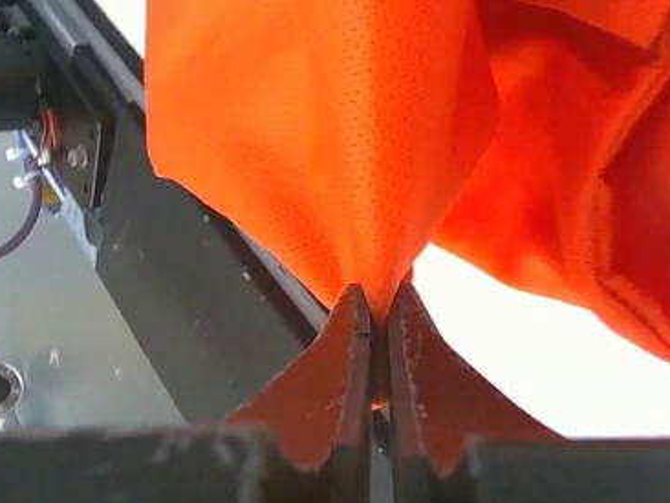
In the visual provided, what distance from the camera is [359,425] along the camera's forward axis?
80 millimetres

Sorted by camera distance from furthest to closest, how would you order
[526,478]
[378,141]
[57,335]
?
[57,335]
[378,141]
[526,478]

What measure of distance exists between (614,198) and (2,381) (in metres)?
0.689

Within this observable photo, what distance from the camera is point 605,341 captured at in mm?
201

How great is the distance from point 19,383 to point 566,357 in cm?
64.4

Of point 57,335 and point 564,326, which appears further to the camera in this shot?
point 57,335

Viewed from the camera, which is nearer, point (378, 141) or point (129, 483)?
point (129, 483)

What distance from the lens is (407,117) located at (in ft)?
0.403

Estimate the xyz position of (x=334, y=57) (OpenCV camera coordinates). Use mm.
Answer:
(0, -34, 124)

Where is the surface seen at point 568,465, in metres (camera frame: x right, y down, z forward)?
(0.011, 0.010, 0.032)

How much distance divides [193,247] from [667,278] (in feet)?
0.834

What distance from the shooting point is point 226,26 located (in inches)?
8.50

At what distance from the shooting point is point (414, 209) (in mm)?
129

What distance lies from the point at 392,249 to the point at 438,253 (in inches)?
4.55

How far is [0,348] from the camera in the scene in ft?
2.508

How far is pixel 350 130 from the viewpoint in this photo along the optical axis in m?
0.126

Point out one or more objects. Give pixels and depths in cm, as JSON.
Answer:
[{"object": "orange t-shirt", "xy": [350, 4], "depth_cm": 11.9}]

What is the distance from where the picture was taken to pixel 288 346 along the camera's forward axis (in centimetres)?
32.0
